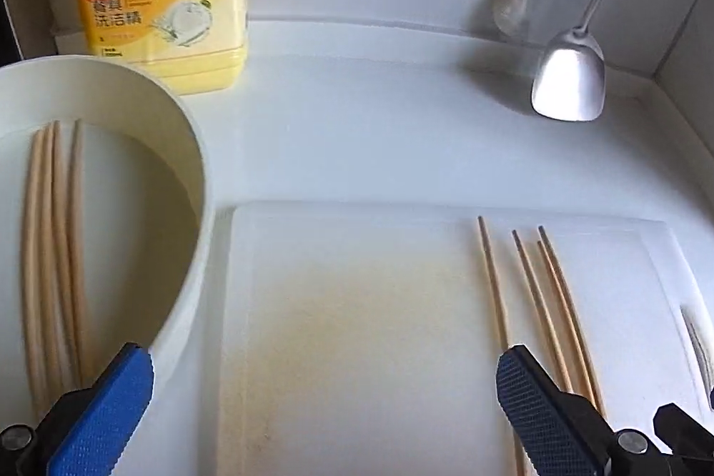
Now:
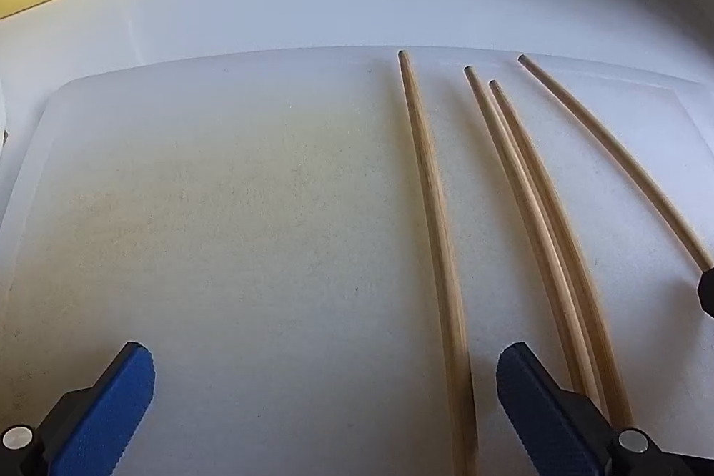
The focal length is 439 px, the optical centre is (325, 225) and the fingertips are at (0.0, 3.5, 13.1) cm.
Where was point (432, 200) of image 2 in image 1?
[500, 328]
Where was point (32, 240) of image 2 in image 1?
[252, 332]
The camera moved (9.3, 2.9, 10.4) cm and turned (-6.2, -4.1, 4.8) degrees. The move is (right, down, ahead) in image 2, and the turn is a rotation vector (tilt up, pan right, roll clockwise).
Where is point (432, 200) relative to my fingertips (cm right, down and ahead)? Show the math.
In image 1: (500, 328)
Lens distortion: too large to triangulate
Depth by eye ≈ 14.2 cm
Right of the camera = (x - centre x) × depth / focal length = (432 - 325) × 14.2 / 439 = 3.5 cm
Down from the camera = (y - centre y) × depth / focal length = (200 - 225) × 14.2 / 439 = -0.8 cm
Offset = (right, down, depth) - fingertips = (3.5, -0.8, 14.2) - (0.0, 3.5, 13.1) = (3.5, -4.3, 1.1) cm
Would closing now pinch that exact spot? no
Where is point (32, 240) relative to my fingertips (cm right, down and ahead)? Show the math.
In image 1: (252, 332)
Lens distortion: too large to triangulate
Depth by eye ≈ 13.6 cm
Right of the camera ≈ -10.8 cm
Down from the camera ≈ 0.5 cm
Offset = (right, down, depth) - fingertips = (-10.8, 0.5, 13.6) - (0.0, 3.5, 13.1) = (-10.8, -3.0, 0.5) cm
Would closing now pinch that exact spot? no
